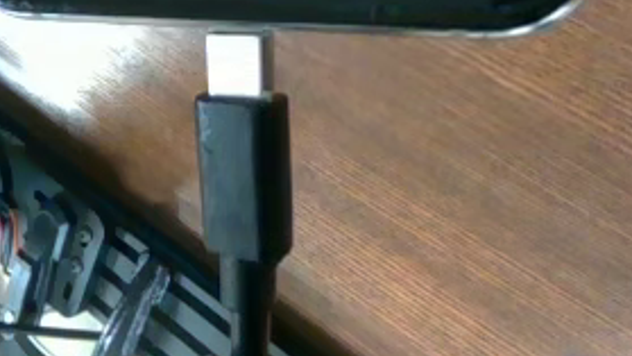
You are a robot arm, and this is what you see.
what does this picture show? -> A close-up of a black cable's metal plug at the edge of a dark device over a wood-grain surface.
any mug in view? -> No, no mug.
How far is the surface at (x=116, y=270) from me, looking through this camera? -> Approximately 390 millimetres.
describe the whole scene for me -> A black cable with a silver metal connector tip points up at the edge of a dark, shiny-rimmed device at the top of the frame. Under them is a brown wood-grain surface with a bright glare at the upper left. Some dark mechanical parts, likely from the gripper, show in the lower left corner.
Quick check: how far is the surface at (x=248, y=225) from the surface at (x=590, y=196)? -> Approximately 233 millimetres.
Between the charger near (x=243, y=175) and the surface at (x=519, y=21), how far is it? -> Approximately 36 millimetres.
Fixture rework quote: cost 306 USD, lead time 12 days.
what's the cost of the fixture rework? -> The fixture rework costs 306 USD.
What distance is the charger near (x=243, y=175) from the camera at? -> Approximately 85 millimetres.
